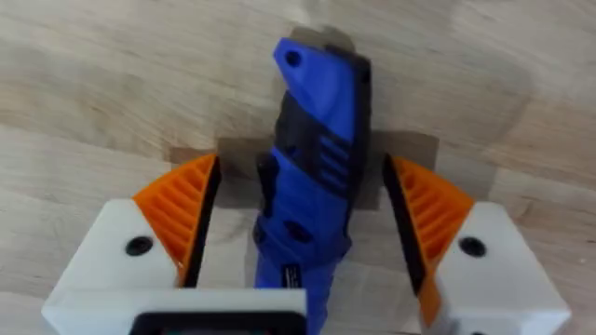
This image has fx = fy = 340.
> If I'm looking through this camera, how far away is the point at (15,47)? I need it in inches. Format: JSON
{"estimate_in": 7.1}
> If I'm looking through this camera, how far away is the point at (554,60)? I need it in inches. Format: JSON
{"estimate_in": 7.3}
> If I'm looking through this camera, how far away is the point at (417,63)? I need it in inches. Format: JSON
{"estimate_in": 7.3}
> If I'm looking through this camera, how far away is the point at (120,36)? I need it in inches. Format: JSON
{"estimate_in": 7.0}
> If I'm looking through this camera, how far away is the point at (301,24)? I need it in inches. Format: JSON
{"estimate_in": 6.9}
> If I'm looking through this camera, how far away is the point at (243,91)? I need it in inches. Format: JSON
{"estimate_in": 7.5}
